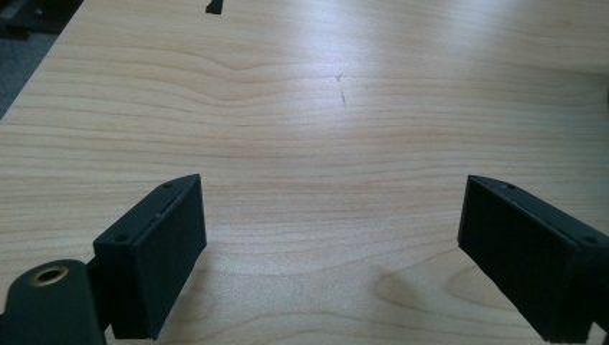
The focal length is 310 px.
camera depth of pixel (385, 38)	211 millimeters
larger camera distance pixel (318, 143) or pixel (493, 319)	Pixel (318, 143)
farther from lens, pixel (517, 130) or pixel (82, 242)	Pixel (517, 130)
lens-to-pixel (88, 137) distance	130 millimeters
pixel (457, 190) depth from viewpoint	143 millimeters
